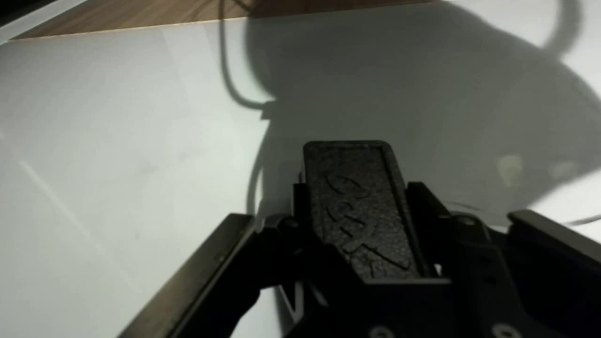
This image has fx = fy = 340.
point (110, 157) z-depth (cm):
30.3
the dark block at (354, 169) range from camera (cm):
17.0
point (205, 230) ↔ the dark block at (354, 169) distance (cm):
10.8
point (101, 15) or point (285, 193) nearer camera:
point (285, 193)
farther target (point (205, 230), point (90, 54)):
point (90, 54)
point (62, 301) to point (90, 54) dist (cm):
46.1
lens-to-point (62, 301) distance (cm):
20.0
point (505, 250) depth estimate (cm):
11.7
